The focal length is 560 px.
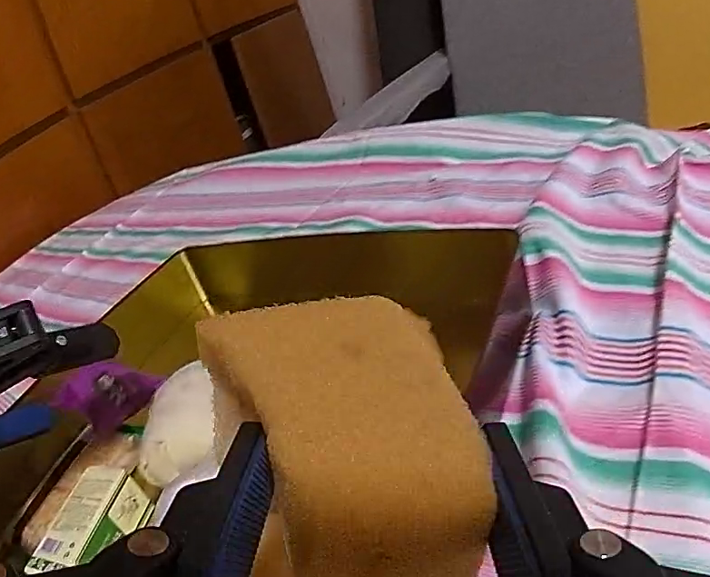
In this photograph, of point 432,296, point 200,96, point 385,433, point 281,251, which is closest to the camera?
point 385,433

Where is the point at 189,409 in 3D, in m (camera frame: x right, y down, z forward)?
(-0.082, 0.060, 0.263)

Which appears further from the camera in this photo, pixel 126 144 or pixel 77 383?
pixel 126 144

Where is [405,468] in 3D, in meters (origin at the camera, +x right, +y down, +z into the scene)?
(0.009, 0.033, 0.098)

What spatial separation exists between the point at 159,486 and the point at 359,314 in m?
0.175

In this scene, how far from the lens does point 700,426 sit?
20.1 cm

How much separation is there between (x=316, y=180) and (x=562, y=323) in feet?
1.202

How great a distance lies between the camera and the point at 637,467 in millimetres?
202

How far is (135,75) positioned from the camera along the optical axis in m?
0.980

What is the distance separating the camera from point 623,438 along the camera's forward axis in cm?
21.8

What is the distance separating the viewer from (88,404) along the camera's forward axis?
291 millimetres

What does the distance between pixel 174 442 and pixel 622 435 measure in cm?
20.6

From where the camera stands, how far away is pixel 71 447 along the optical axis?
0.951 ft

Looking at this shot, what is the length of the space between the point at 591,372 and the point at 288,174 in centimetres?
44.2

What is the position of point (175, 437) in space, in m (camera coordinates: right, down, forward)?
(-0.086, 0.071, 0.252)

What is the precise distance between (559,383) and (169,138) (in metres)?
1.010

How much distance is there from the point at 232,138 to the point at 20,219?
21.52 inches

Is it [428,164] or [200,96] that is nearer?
[428,164]

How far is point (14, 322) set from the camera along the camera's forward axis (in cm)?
18.9

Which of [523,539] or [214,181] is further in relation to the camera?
[214,181]

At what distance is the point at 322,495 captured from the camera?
9.5cm

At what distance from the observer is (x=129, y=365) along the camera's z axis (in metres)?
0.387

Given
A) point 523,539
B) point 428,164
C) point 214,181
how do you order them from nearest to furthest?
point 523,539 < point 428,164 < point 214,181
